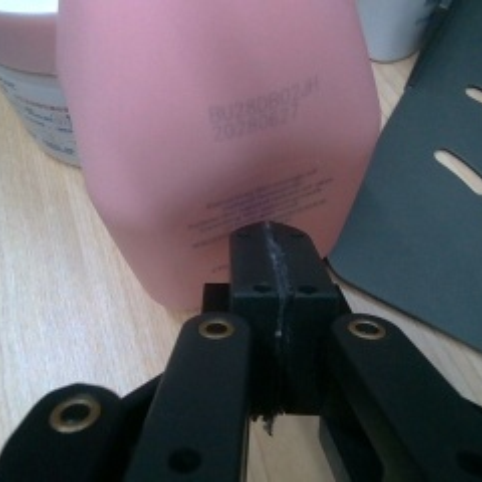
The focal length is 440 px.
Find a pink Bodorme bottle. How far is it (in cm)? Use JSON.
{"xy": [221, 93], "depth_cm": 9.6}
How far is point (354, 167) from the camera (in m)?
0.098
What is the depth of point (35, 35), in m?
0.119
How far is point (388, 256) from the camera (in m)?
0.154
